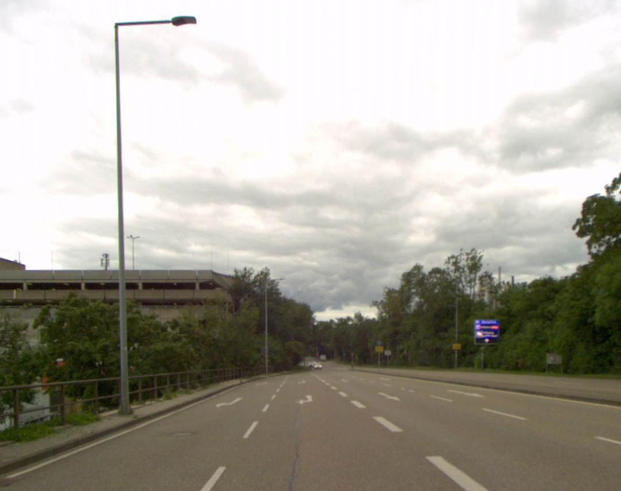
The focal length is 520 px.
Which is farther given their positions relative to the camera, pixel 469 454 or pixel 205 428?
pixel 205 428

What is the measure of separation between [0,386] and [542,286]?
44185 mm

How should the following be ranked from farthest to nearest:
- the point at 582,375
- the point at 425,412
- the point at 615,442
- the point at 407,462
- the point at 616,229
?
1. the point at 582,375
2. the point at 616,229
3. the point at 425,412
4. the point at 615,442
5. the point at 407,462

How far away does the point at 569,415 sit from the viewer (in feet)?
42.5

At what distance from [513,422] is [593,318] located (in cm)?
2319

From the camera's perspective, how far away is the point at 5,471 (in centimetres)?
772

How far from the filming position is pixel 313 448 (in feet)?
31.0

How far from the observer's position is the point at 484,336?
166 feet

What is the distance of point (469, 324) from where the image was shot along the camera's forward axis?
62.1m

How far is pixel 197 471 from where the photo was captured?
764 centimetres

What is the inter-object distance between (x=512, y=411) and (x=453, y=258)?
53675 mm

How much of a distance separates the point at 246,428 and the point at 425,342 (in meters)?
63.9

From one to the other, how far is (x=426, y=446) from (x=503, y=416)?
17.7ft

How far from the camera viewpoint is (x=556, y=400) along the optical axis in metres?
16.9

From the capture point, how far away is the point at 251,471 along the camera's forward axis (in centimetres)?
755

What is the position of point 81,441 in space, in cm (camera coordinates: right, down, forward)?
(-487, 414, 1058)

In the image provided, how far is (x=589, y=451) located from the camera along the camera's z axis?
8.26 m

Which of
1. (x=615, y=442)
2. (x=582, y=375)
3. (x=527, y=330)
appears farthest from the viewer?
(x=527, y=330)

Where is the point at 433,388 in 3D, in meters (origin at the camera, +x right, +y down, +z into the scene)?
(6.57, 7.47, 26.33)

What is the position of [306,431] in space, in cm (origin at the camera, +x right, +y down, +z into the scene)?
(-8, 433, 1157)

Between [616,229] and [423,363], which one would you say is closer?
[616,229]

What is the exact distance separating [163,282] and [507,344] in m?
48.0

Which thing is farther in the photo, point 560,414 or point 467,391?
point 467,391
